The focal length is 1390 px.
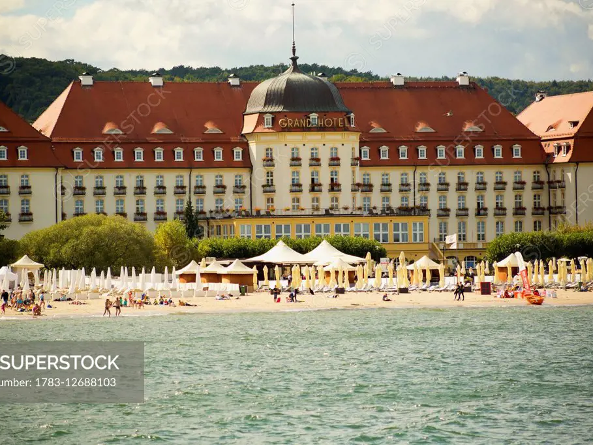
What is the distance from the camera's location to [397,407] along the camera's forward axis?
4724 centimetres

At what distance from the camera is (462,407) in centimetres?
4710

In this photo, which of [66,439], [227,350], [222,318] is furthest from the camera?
[222,318]

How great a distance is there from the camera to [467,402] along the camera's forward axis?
4801 centimetres

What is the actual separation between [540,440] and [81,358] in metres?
22.4

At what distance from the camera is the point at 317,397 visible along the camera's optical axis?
4876cm

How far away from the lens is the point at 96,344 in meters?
60.9

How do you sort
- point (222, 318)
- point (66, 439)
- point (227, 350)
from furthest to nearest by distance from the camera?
point (222, 318) → point (227, 350) → point (66, 439)

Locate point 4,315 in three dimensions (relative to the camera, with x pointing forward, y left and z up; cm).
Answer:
(7346, 1539, -491)

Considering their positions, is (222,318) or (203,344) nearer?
(203,344)

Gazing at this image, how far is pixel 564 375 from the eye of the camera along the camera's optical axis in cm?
5370

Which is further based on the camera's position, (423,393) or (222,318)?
(222,318)

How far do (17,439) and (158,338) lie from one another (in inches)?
931

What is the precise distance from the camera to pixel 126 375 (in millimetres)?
53676

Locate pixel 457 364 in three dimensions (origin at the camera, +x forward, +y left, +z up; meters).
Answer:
(56.86, -6.57, -5.78)

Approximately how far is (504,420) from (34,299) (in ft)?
130

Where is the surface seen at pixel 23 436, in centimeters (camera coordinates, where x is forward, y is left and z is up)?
(4226, 830, -649)

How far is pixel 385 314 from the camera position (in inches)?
3062

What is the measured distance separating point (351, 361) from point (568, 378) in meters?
9.34

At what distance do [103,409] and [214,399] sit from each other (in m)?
4.06

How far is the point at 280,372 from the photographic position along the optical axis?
5447 centimetres

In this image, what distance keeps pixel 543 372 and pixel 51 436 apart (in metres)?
21.1
